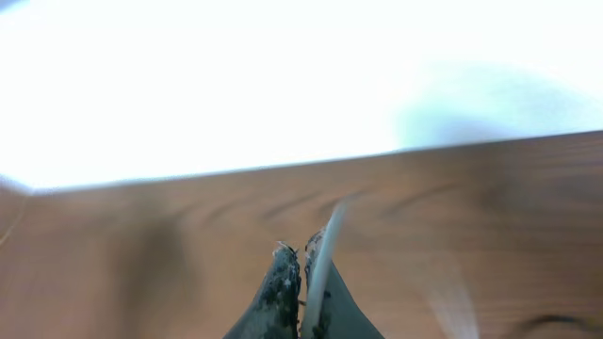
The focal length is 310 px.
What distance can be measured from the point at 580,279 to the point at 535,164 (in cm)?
14.8

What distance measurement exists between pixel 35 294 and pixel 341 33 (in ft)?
2.547

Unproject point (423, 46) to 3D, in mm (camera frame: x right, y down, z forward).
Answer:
(129, -126, 315)

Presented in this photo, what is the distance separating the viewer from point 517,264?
0.363m

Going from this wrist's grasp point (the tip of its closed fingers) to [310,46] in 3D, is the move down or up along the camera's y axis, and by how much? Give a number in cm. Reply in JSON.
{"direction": "up", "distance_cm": 16.6}

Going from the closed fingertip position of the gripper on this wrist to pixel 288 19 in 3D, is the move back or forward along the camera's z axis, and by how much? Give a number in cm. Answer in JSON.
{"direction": "forward", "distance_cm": 20.8}

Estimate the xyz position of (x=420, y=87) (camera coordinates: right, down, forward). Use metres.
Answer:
(0.146, -0.097, 0.364)

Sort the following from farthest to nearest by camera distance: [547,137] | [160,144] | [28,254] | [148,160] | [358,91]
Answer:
[28,254] > [148,160] > [160,144] > [547,137] > [358,91]

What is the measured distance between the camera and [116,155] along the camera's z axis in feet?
1.953

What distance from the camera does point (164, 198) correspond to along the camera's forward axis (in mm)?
631

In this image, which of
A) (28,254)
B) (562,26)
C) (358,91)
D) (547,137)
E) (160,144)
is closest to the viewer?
(562,26)

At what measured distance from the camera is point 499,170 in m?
0.423

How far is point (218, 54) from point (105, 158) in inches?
16.27

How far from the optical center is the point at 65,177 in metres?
0.717

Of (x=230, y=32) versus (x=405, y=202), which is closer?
(x=230, y=32)

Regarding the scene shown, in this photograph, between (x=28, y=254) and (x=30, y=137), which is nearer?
(x=30, y=137)

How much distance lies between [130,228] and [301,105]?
0.456m

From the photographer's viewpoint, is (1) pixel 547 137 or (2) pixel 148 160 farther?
(2) pixel 148 160

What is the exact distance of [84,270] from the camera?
610 mm

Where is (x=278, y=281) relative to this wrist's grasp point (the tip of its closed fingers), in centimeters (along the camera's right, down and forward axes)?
(-0.5, -0.8, -2.3)

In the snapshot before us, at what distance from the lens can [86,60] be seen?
38.0cm

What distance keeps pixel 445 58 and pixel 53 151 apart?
71.3cm

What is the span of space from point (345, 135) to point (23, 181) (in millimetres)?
835

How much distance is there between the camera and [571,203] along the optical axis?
37.4cm

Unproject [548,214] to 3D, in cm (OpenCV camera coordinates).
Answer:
(31.2, 5.7, 37.7)

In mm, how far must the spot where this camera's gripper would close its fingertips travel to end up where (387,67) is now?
306

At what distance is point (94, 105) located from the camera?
462 millimetres
